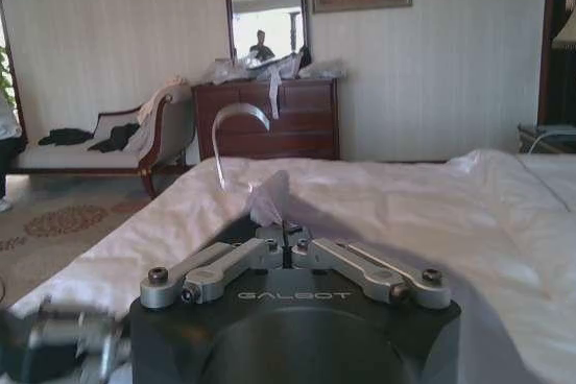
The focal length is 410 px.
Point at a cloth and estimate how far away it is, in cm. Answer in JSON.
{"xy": [64, 136], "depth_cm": 403.9}
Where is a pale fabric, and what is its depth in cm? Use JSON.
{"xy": [481, 214], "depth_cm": 111.5}
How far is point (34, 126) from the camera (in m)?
4.360
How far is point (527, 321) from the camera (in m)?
0.665
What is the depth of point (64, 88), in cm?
419.4
